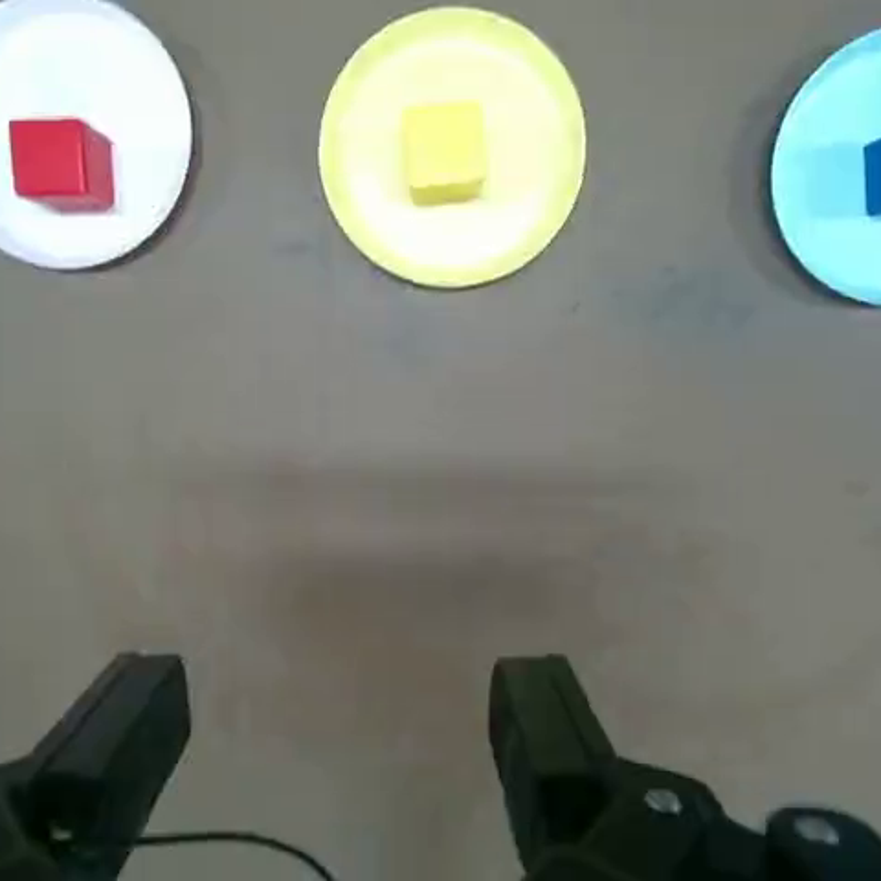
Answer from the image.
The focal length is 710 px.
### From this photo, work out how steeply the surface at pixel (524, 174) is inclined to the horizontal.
Approx. 4 deg

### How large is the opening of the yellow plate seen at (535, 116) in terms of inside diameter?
Approx. 0.171 meters

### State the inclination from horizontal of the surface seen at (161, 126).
Approx. 17 deg

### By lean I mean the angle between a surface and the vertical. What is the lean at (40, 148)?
Approx. 89 deg

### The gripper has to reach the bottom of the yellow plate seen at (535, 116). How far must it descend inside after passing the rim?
Approx. 0.011 meters

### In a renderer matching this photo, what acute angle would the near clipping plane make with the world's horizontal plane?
Approx. 8 deg

